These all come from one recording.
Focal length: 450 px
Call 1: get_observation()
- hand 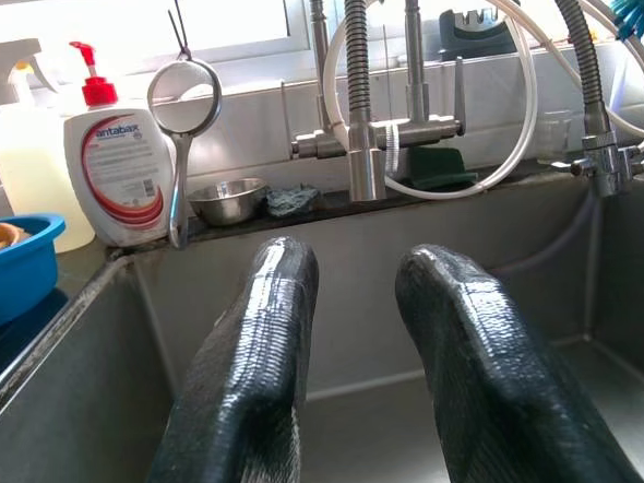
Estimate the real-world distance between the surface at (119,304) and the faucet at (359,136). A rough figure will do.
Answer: 269mm
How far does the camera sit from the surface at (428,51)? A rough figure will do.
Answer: 531mm
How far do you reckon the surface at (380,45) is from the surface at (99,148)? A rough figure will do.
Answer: 306mm
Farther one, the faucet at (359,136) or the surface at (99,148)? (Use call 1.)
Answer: the surface at (99,148)
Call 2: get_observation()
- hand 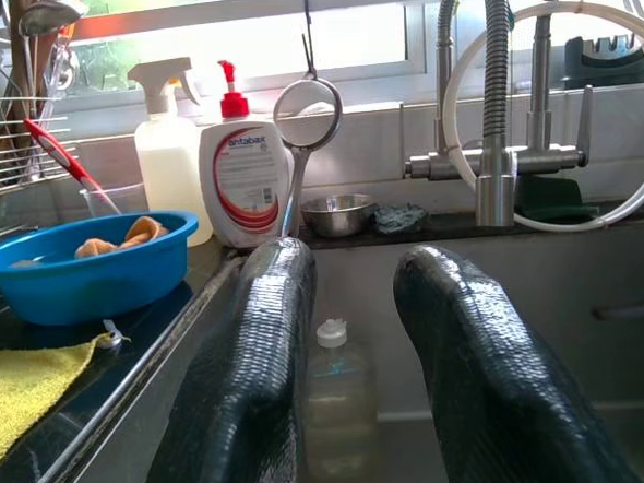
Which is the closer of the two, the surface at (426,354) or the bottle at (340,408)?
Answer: the surface at (426,354)
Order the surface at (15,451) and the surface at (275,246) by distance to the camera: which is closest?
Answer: the surface at (275,246)
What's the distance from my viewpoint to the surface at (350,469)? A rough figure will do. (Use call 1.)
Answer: 431mm
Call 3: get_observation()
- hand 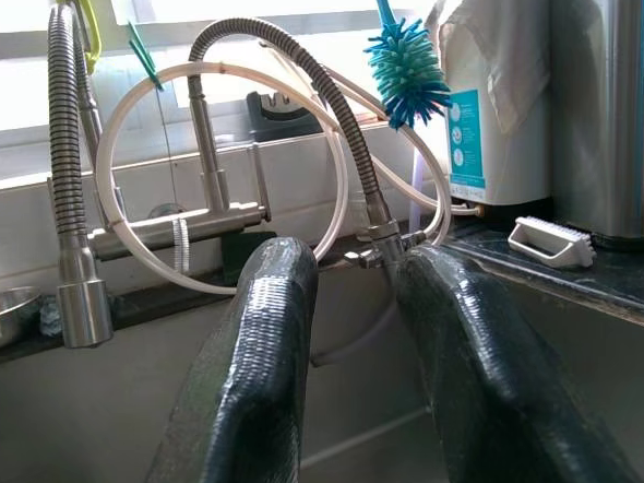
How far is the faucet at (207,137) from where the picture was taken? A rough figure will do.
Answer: 407mm
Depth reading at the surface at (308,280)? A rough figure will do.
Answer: 89mm
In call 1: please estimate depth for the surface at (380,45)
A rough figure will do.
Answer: 470mm
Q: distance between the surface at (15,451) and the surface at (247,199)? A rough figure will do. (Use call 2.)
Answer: 293mm
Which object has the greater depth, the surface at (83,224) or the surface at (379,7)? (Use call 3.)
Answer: the surface at (379,7)
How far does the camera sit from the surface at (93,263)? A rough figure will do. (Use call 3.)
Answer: 235mm
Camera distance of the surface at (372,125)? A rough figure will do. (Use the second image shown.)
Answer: 487mm
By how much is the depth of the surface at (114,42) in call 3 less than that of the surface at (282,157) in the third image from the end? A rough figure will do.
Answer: 75mm
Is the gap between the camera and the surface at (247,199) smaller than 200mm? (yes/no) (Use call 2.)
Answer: no
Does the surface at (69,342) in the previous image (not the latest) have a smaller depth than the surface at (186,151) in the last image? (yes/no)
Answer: yes
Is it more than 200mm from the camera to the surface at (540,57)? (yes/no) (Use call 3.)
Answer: yes
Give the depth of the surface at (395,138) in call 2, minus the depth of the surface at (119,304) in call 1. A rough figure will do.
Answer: 92mm
